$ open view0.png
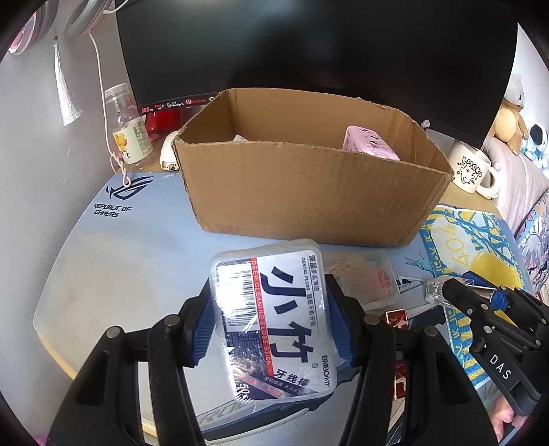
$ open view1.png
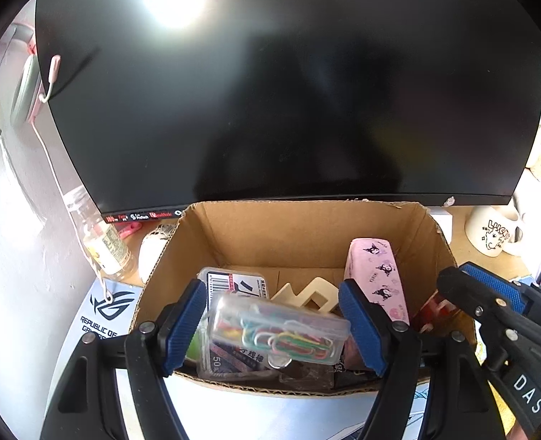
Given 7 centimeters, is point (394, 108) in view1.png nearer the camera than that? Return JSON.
{"estimate": false}
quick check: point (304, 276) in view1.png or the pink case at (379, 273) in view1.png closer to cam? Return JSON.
{"estimate": "pink case at (379, 273) in view1.png"}
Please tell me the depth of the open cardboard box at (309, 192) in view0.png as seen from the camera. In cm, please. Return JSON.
{"estimate_cm": 15.1}
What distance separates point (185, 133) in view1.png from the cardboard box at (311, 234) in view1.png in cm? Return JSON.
{"estimate_cm": 15.3}
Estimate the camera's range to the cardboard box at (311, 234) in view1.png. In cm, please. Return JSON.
{"estimate_cm": 22.2}
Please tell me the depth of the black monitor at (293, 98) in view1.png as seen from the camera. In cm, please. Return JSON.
{"estimate_cm": 14.5}
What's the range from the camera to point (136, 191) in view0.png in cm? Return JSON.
{"estimate_cm": 26.2}
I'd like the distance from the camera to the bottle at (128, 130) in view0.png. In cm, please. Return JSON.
{"estimate_cm": 24.5}
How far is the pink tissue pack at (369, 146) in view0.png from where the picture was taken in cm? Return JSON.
{"estimate_cm": 16.0}
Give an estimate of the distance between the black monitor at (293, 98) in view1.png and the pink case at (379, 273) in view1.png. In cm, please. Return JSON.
{"estimate_cm": 15.0}
